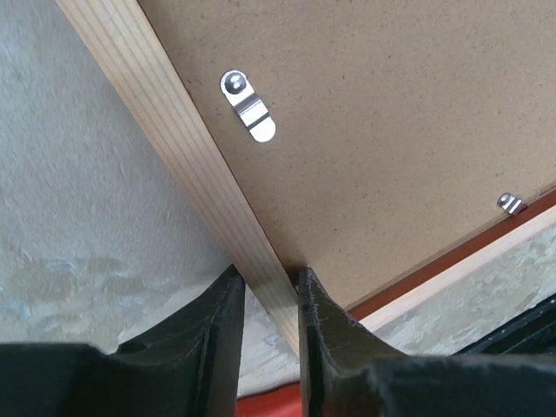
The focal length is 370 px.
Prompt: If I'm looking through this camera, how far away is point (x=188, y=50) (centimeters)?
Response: 10.0 centimeters.

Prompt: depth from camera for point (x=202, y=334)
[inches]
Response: 3.2 inches.

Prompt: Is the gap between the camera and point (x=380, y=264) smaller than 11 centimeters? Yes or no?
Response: No.

